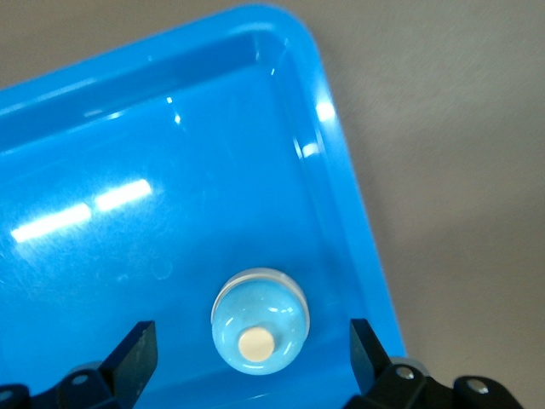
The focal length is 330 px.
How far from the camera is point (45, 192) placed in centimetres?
22.5

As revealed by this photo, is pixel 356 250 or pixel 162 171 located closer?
pixel 356 250

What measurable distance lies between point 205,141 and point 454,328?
0.684ft

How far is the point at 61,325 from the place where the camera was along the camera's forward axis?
0.233 m

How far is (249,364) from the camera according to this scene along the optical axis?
0.188 metres

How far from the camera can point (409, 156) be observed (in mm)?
213

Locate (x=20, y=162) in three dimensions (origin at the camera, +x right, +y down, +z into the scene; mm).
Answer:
(-175, -30, 224)

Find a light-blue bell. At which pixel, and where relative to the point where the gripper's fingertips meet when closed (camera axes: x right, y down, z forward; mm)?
[260, 322], offset (3, 6, 22)

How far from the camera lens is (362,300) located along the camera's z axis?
0.194 metres

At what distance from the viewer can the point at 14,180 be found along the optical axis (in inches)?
8.87

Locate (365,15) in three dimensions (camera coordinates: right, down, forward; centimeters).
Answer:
(5.8, -12.0, 20.7)

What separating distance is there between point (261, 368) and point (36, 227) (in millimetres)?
181

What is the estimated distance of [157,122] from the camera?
0.217 metres

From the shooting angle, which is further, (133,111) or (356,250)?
(133,111)

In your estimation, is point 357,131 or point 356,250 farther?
point 357,131

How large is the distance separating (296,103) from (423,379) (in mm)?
155

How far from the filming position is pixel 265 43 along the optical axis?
18.9 centimetres
